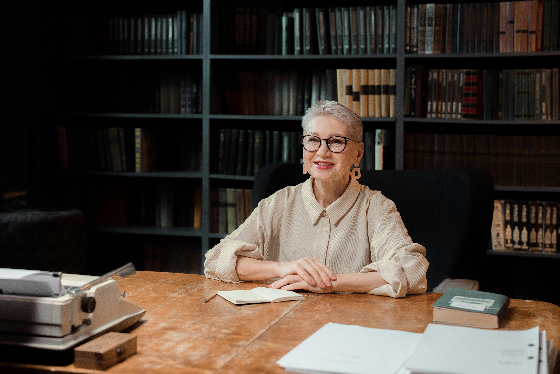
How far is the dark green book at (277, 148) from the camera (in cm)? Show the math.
Edges: (277, 131), (276, 162)
True span ~ 18.1 cm
Span in pixels = sqrt((277 - 276)**2 + (162 - 131)**2) = 31 px
Focal length ~ 500 px
Distance from the camera = focal length * true span / span in pixels = 500 * 18.1 / 31 = 291.9 cm
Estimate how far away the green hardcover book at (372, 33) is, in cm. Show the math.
Edges: (371, 6), (371, 54)
True span ~ 26.0 cm
Span in pixels = 54 - 6 = 48 px
Distance from the camera = focal length * true span / span in pixels = 500 * 26.0 / 48 = 270.8 cm
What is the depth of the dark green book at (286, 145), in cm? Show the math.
Edges: (285, 131), (285, 162)
True span ~ 17.5 cm
Span in pixels = 162 - 131 = 31 px
Distance from the camera = focal length * true span / span in pixels = 500 * 17.5 / 31 = 282.3 cm
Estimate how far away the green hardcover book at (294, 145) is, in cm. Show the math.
Edges: (293, 131), (293, 162)
True span ~ 17.6 cm
Span in pixels = 162 - 131 = 31 px
Distance from the camera = focal length * true span / span in pixels = 500 * 17.6 / 31 = 283.9 cm
